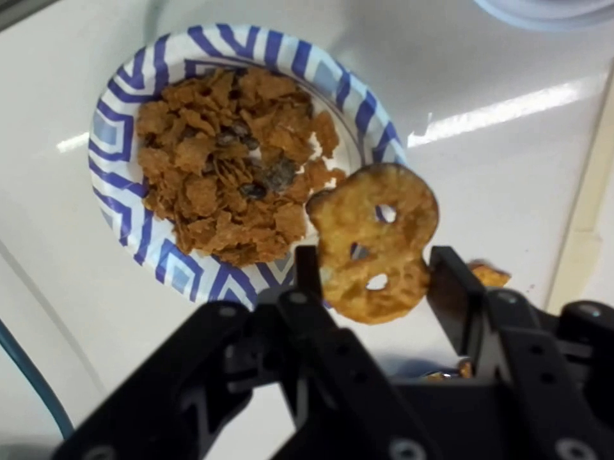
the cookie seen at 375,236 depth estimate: 15.9 cm
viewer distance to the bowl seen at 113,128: 20.7 cm
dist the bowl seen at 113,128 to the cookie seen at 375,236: 12.9 cm
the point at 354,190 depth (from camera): 15.7 cm
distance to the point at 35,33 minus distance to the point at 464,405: 13.4 cm
